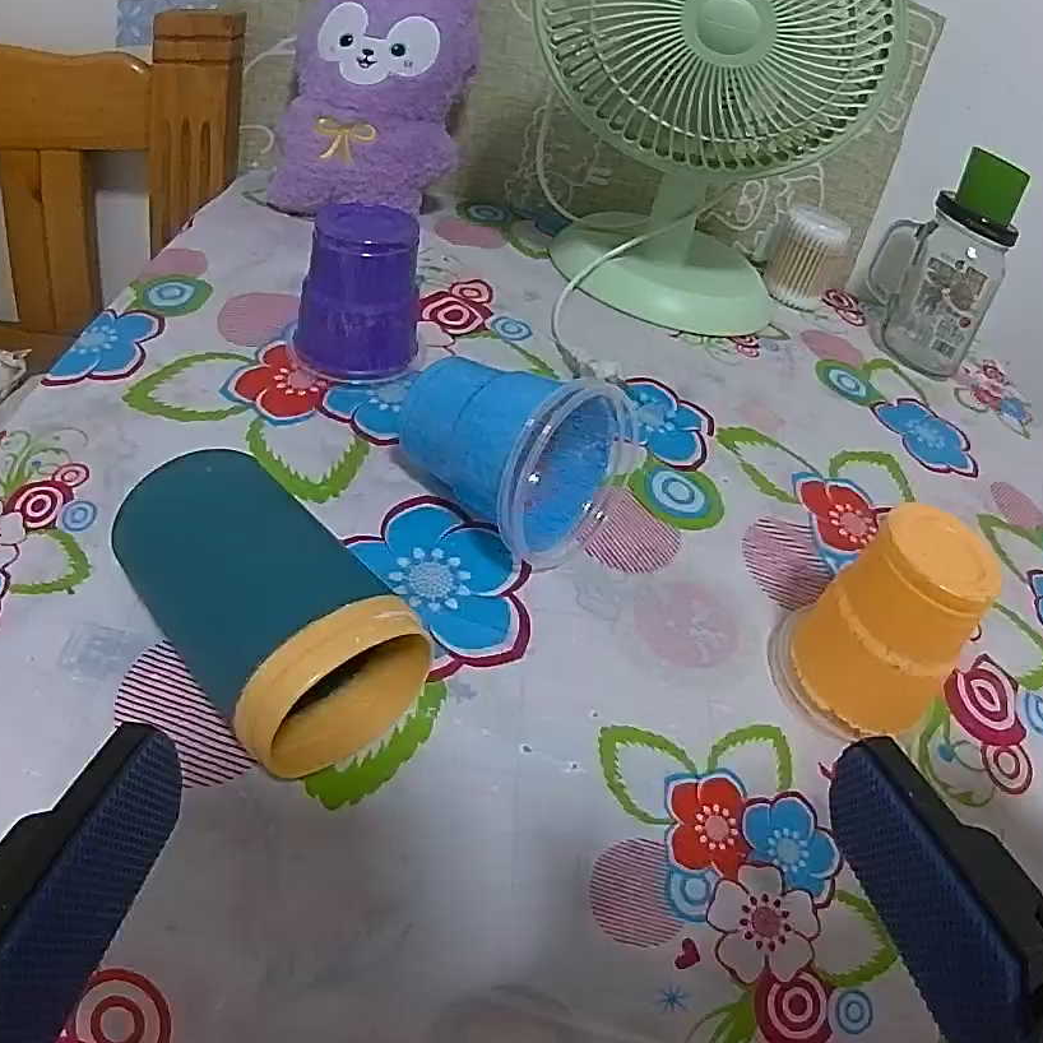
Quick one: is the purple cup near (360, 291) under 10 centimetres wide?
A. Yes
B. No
A. Yes
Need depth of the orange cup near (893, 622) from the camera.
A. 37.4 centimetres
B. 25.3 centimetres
B. 25.3 centimetres
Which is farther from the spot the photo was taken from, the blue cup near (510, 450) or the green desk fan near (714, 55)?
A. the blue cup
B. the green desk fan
B. the green desk fan
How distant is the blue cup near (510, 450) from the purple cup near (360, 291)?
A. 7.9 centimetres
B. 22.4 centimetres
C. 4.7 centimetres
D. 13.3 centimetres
D. 13.3 centimetres
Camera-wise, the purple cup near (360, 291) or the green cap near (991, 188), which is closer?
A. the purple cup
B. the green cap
A. the purple cup
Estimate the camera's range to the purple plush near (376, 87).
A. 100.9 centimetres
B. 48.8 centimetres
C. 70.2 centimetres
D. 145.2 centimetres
B. 48.8 centimetres
